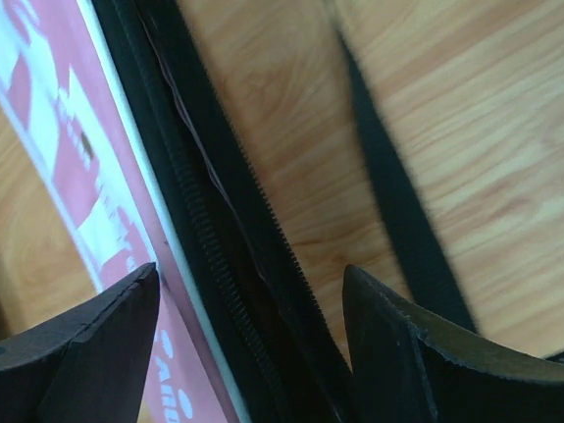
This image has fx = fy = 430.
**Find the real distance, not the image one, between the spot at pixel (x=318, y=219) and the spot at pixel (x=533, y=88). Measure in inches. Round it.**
I'd say 4 in.

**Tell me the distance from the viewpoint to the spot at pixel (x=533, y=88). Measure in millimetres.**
168 mm or so.

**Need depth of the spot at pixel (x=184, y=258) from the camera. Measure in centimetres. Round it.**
About 14 cm.

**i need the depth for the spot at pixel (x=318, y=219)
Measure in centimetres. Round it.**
Estimated at 20 cm.

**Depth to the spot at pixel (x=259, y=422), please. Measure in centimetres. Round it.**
The depth is 14 cm.

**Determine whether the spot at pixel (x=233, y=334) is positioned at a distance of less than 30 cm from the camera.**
yes

